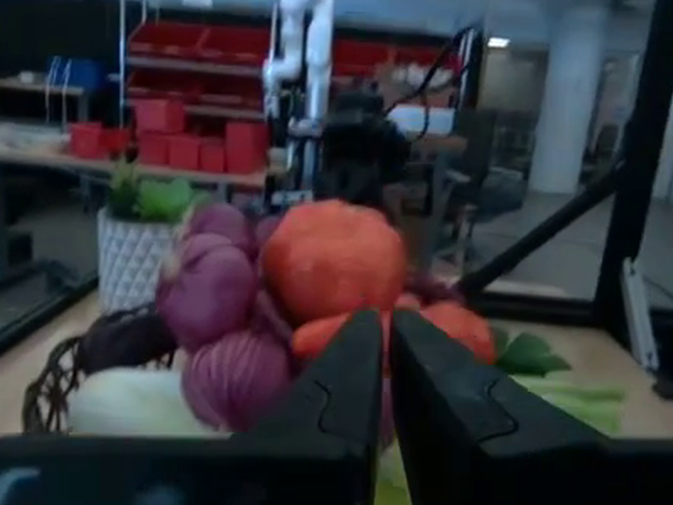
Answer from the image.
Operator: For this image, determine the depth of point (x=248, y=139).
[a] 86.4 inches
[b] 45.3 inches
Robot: [a]
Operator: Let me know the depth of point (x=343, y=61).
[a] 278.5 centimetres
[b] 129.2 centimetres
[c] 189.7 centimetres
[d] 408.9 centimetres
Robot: [d]
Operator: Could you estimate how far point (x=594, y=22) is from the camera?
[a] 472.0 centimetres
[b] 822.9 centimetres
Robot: [a]
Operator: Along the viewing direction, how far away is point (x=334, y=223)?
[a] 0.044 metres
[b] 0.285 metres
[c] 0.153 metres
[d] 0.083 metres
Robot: [b]
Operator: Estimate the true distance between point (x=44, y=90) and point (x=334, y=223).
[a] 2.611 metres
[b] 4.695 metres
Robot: [b]
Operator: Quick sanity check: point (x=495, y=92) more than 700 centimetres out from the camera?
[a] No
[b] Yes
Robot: [a]
